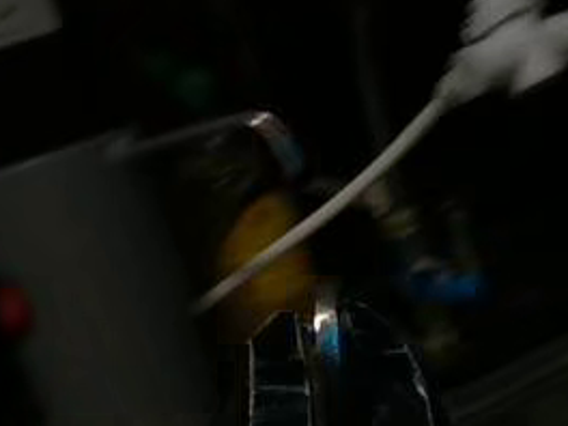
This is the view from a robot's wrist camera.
Of the spot at pixel column 179, row 237 and the spot at pixel column 104, row 252, the one farther from the camera is the spot at pixel column 179, row 237.
The distance from the camera to the spot at pixel column 48, row 216 is 48.4 centimetres.
Along the camera's viewing axis, the spot at pixel column 168, row 270 is 53.5 centimetres out.
Of the pair the spot at pixel column 231, row 168 and the spot at pixel column 95, row 384, the one farther out is the spot at pixel column 231, row 168.
As far as I can tell, the spot at pixel column 18, row 44 is 57.6 centimetres from the camera.
